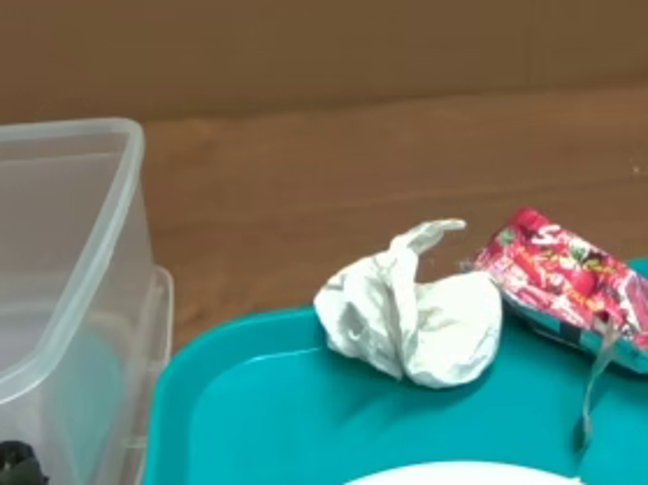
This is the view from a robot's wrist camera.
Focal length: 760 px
Which one is more in the foreground, pixel (430,186) or pixel (500,54)? Tell me briefly. -> Pixel (430,186) sits closer.
Which one is more in the foreground, pixel (319,330) or pixel (258,100)? Tell me briefly. -> Pixel (319,330) sits closer.
Which one is more in the foreground, pixel (180,249) or pixel (477,483)? Tell me briefly. -> Pixel (477,483) sits closer.
distance from camera to pixel (89,8) in cm? Tell me briefly. -> Its depth is about 58 centimetres.
How far are pixel (477,483) and pixel (89,8) from each other in cm? Tell me briefly. -> I get 46 centimetres.
